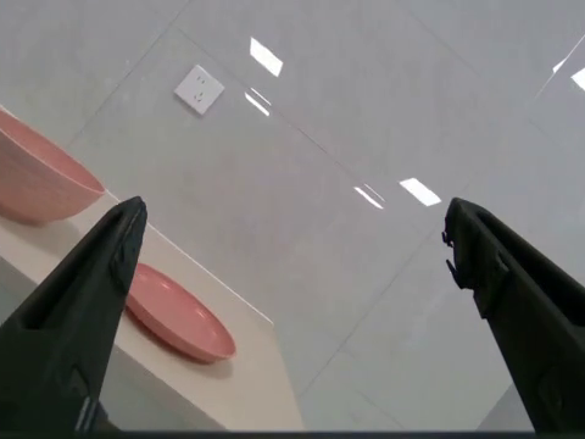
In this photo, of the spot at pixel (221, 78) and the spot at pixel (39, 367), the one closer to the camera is the spot at pixel (39, 367).
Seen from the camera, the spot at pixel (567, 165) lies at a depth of 928 millimetres.
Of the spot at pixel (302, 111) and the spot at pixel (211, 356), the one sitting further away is the spot at pixel (302, 111).
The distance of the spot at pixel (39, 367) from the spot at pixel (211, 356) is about 340 millimetres.
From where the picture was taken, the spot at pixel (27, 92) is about 887 millimetres away.
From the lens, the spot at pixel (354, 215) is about 906 millimetres away.
